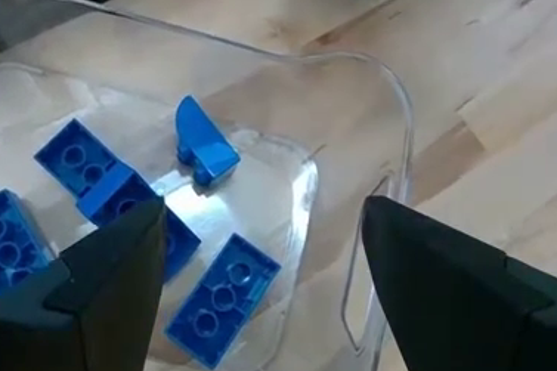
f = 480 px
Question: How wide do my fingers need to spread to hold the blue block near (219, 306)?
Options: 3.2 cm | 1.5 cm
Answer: 3.2 cm

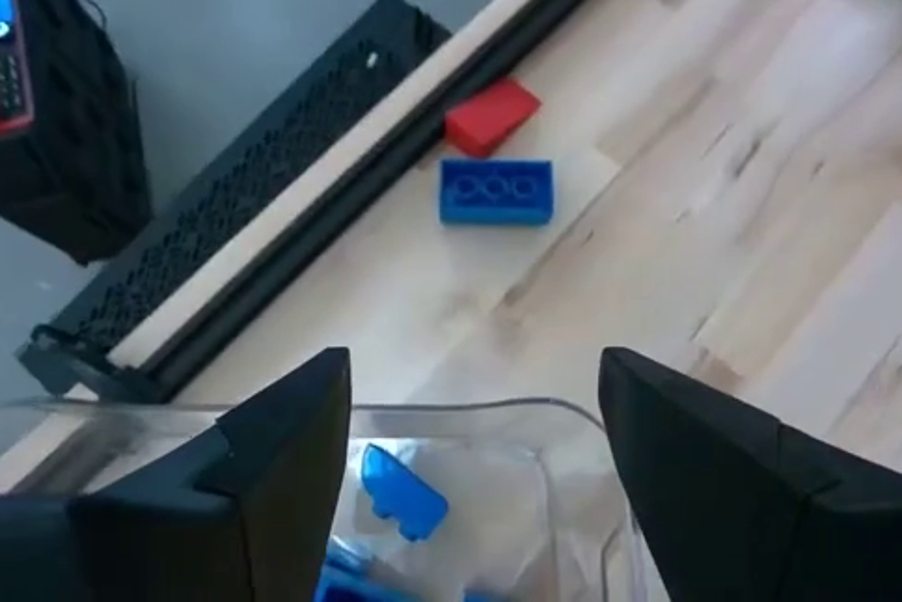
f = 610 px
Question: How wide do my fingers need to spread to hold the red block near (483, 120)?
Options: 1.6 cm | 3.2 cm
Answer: 3.2 cm

